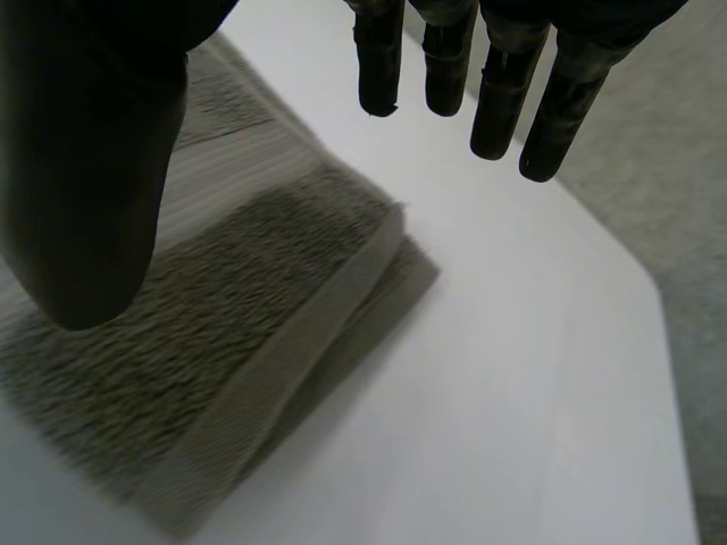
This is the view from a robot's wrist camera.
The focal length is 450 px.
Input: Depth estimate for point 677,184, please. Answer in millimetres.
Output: The depth is 536 millimetres.
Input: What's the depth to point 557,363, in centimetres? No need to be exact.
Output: Its depth is about 30 centimetres.
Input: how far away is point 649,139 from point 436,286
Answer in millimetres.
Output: Somewhere around 433 millimetres.
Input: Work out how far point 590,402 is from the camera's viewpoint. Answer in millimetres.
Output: I'd estimate 302 millimetres.
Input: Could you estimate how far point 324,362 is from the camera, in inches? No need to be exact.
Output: The camera is 7 inches from point 324,362.
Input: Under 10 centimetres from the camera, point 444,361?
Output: No.
